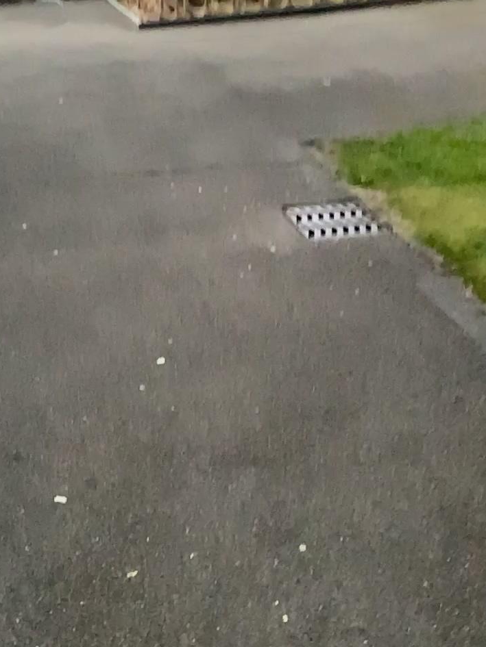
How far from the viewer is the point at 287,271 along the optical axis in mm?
4298

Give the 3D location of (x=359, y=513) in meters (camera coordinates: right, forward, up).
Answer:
(0.28, 2.72, -0.46)

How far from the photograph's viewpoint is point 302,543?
2.61 m

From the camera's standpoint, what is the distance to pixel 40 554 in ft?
8.53

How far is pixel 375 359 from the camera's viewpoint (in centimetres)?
354

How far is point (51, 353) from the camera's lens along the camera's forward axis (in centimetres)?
365

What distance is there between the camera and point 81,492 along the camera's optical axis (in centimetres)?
285

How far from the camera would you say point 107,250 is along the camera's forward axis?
4.59 m

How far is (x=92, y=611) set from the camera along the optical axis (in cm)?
240

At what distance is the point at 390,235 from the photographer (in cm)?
463

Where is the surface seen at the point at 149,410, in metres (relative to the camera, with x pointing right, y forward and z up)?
(-0.28, 3.26, -0.26)

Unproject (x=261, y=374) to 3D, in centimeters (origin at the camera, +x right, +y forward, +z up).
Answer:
(6, 346, -16)
